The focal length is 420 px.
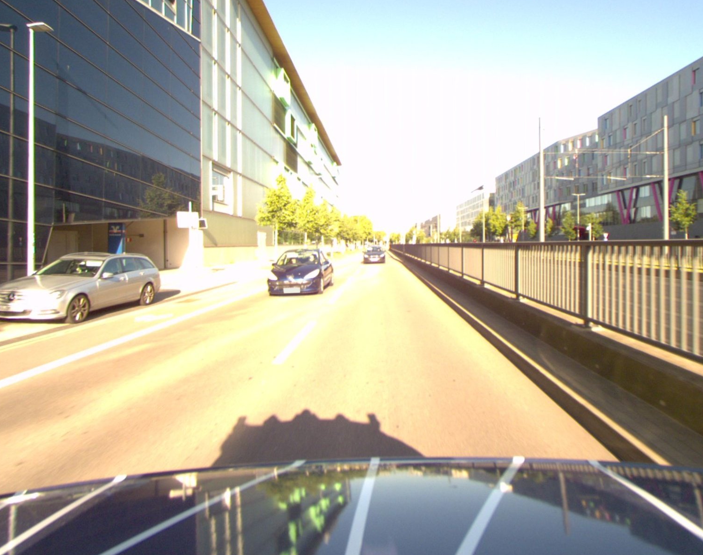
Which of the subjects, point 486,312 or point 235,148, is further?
point 235,148

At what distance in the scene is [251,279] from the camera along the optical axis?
21581 mm

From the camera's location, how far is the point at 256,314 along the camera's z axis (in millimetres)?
10856

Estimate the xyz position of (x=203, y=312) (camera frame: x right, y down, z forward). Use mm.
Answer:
(-3865, 896, 11584)

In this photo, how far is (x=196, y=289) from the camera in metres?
17.0

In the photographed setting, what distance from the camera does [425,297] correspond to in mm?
12723

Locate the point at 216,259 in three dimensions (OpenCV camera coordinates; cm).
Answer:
(-931, -133, 3034)

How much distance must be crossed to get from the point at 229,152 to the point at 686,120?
6680 cm

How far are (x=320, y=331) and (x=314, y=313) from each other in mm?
2256

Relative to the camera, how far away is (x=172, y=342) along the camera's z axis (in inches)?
313

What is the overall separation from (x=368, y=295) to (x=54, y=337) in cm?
818

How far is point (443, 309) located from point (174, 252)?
22.3m

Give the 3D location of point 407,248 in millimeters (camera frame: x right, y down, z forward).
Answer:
(5317, -2716, 38704)

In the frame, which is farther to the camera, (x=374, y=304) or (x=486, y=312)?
(x=374, y=304)

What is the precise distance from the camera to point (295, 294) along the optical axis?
43.4 ft

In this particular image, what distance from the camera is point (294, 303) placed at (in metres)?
12.7

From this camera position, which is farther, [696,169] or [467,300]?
[696,169]

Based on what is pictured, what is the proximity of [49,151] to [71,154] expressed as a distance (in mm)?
1079

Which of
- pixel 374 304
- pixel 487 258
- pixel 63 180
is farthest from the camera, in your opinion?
pixel 63 180

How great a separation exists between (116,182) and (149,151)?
10.9 ft

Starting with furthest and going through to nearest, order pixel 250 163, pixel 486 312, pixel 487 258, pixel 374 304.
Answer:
pixel 250 163
pixel 374 304
pixel 487 258
pixel 486 312

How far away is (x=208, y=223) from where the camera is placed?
27.6m

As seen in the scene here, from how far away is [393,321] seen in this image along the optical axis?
911cm
